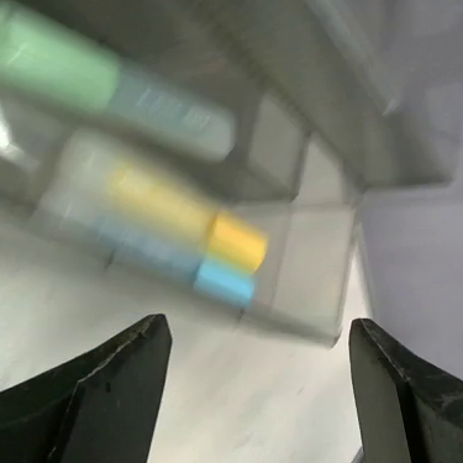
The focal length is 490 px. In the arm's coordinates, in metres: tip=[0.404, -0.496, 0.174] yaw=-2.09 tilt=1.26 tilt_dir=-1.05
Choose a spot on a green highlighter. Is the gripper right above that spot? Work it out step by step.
Green highlighter: at (21, 52)
Spot straight below the gripper: (10, 321)
Gap right in the image ≈ -0.045 m, ignoring height (the point only appears right of the landing spot because of the viewpoint)
Gap up in the image ≈ 0.086 m
Image right, in the arm's axes = (cos(yaw), sin(yaw)) = (cos(-2.09), sin(-2.09)) = (-0.496, -0.868)
Image up, in the arm's axes = (-sin(yaw), cos(yaw)) = (0.868, -0.496)
Move = gap right × image right + gap up × image up = -0.045 × (-0.496, -0.868) + 0.086 × (0.868, -0.496) = (0.097, -0.004) m
Target = tip + move = (0.404, -0.496) + (0.097, -0.004) = (0.501, -0.500) m
Distance to move = √(0.097² + (-0.004)²) = 0.097 m
Lined up (within 0.02 m)? 0.097 ≥ 0.02, so no
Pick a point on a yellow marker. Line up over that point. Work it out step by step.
Yellow marker: at (236, 243)
Spot straight below the gripper: (10, 321)
Gap right in the image ≈ 0.069 m
Gap up in the image ≈ 0.038 m
Image right, in the arm's axes = (cos(yaw), sin(yaw)) = (cos(-2.09), sin(-2.09)) = (-0.496, -0.868)
Image up, in the arm's axes = (-sin(yaw), cos(yaw)) = (0.868, -0.496)
Move = gap right × image right + gap up × image up = 0.069 × (-0.496, -0.868) + 0.038 × (0.868, -0.496) = (-0.001, -0.079) m
Target = tip + move = (0.404, -0.496) + (-0.001, -0.079) = (0.403, -0.575) m
Distance to move = √((-0.001)² + (-0.079)²) = 0.079 m
Lined up to begin with (within 0.02 m)? 0.079 ≥ 0.02, so no
